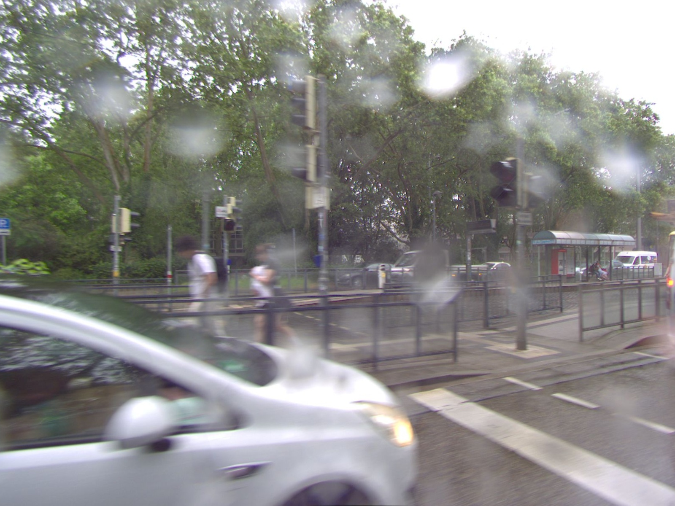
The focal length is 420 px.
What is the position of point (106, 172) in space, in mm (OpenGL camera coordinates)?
(-16120, 5426, -30186)

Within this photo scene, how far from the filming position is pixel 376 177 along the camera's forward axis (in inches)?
1629

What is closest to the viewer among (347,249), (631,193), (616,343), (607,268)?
(616,343)

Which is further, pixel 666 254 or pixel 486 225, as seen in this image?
pixel 486 225

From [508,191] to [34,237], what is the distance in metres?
25.3

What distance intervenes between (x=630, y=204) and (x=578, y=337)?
40.2m

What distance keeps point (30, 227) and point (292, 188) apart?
61.7 ft

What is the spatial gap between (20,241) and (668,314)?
89.1 feet

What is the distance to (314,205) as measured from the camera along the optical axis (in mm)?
7149

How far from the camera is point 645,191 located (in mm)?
46888

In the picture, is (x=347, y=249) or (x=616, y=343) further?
(x=347, y=249)

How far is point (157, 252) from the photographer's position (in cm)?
2728

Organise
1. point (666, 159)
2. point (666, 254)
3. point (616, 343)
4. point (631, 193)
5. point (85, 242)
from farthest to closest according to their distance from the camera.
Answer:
1. point (666, 159)
2. point (631, 193)
3. point (85, 242)
4. point (616, 343)
5. point (666, 254)

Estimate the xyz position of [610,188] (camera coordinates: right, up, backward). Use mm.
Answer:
(28180, 6444, -41298)

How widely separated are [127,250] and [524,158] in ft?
80.2

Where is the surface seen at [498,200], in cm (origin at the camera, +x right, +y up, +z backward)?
(269, 84, -680)

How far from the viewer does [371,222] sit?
3360cm

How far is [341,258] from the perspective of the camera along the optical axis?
32317 mm

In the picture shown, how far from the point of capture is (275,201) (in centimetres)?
3092

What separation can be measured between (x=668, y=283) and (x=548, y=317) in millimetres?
3846

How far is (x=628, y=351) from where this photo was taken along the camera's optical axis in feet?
20.7

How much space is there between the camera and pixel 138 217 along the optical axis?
84.7 ft

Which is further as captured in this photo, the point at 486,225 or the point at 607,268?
the point at 607,268
